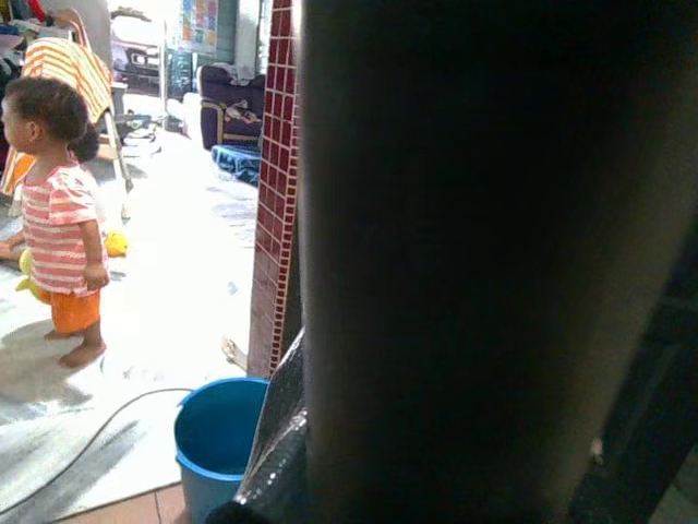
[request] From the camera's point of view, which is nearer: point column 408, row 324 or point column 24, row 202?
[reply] point column 408, row 324
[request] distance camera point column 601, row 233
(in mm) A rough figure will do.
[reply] 57 mm
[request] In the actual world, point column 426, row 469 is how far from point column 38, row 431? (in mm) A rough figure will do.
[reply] 1353 mm
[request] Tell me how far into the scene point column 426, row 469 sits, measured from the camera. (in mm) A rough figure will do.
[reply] 74 mm
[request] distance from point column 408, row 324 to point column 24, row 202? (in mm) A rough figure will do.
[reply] 1351 mm
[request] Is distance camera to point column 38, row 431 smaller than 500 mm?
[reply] no
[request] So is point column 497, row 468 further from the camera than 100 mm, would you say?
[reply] no
